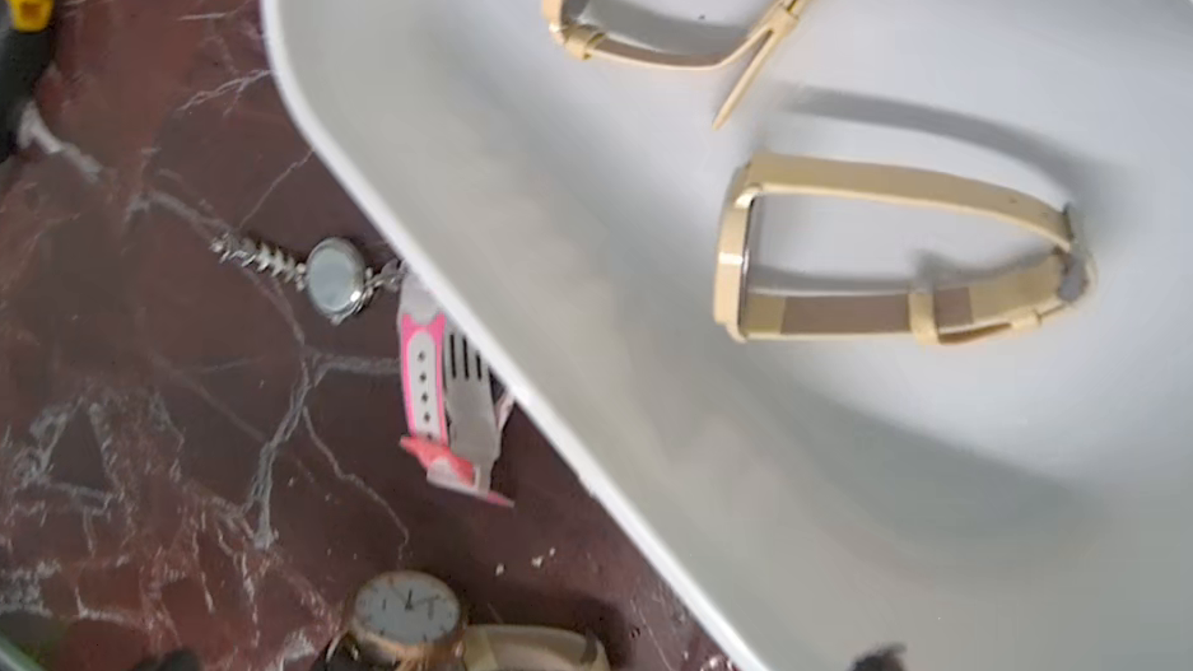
### Depth estimate for the beige watch at column 949, row 315, please. Measure in cm. Just the number.
20.0

### What's the biggest dimension of the beige watch at column 949, row 315, in cm? Just the number.
7.8

### how far away is the gold-cased watch at column 583, row 40 from the camera in this shot
Measure in cm. Just the number.
22.7

